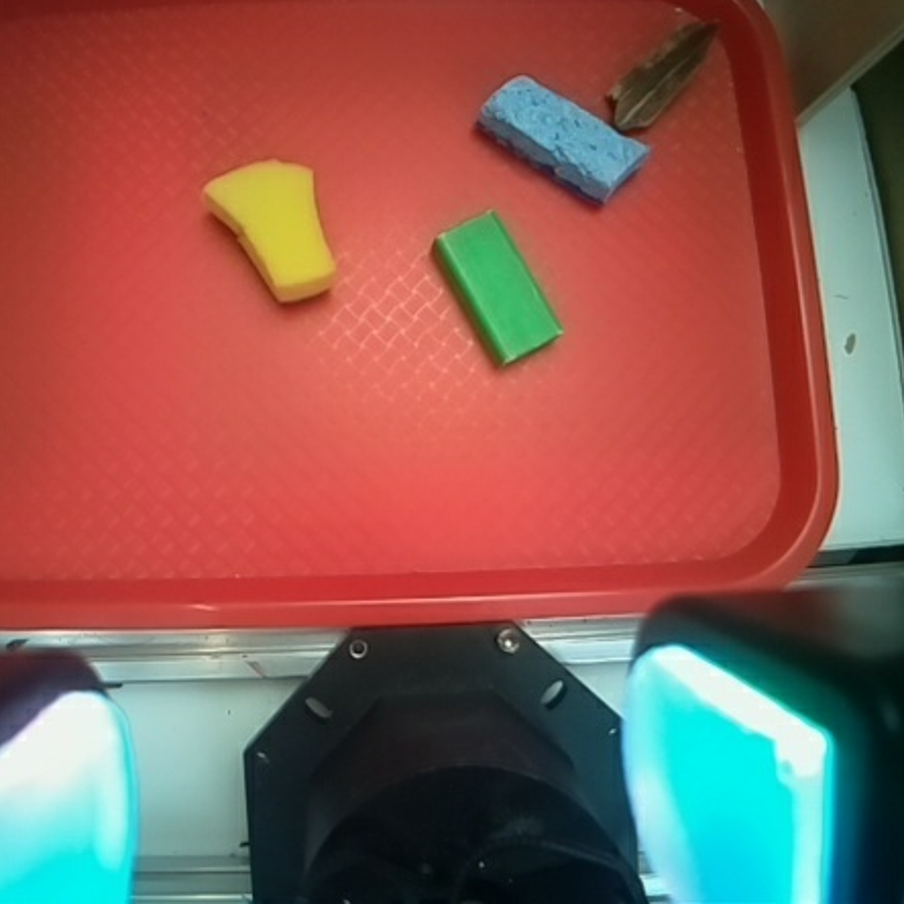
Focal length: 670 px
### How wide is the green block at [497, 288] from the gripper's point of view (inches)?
1.3 in

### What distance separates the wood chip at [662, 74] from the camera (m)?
0.307 m

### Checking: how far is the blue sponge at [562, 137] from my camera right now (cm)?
29.6 cm

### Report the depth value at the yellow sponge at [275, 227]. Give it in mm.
289 mm

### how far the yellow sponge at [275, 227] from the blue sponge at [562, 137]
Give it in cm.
13.4 cm

